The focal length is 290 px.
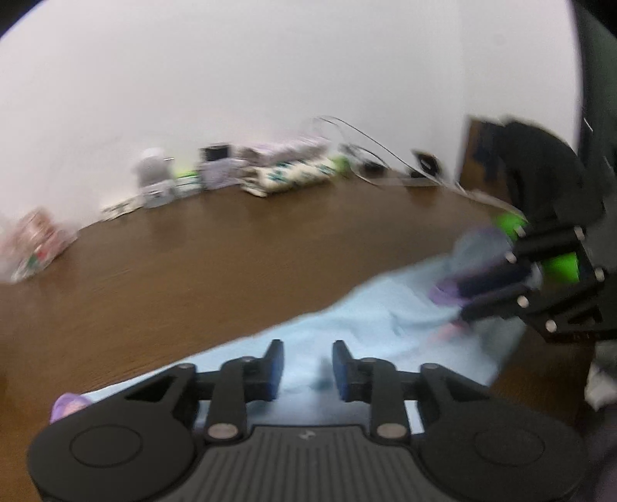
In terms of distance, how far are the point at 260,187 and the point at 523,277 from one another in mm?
469

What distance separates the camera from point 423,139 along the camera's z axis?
99.5cm

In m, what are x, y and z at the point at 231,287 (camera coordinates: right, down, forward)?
(-0.081, 0.008, 0.295)

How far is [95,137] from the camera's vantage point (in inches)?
17.89

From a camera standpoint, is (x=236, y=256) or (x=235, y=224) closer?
(x=236, y=256)

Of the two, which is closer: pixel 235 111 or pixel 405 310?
pixel 405 310

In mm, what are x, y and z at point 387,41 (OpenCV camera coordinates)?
(268, -813, 704)

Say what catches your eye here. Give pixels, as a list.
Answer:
- garment (369, 309)

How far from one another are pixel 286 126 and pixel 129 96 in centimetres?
42.9

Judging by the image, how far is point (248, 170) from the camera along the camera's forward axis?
0.539 m

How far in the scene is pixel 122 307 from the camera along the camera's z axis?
0.271 m

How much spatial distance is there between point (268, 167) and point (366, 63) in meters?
0.583

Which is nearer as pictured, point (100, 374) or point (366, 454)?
point (366, 454)

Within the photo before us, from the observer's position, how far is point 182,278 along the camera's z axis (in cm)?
31.3

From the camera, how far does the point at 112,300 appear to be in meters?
0.282

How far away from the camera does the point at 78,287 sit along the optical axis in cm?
31.1

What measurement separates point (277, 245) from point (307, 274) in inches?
3.15

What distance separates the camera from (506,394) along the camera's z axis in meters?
0.164
